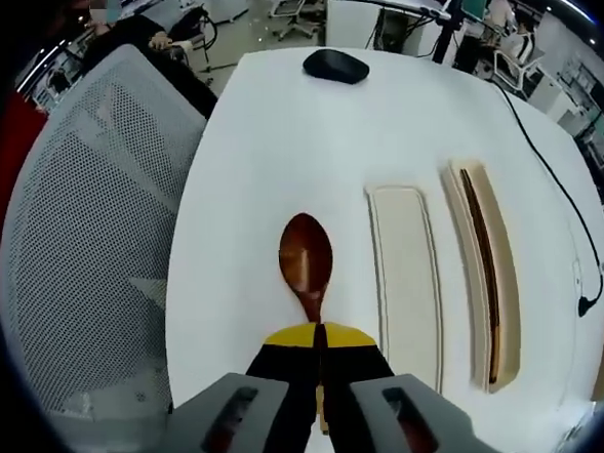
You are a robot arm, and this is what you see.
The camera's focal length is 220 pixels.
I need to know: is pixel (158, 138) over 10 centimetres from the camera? Yes.
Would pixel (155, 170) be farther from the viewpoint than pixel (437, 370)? Yes.
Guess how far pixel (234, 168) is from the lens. 21 centimetres.
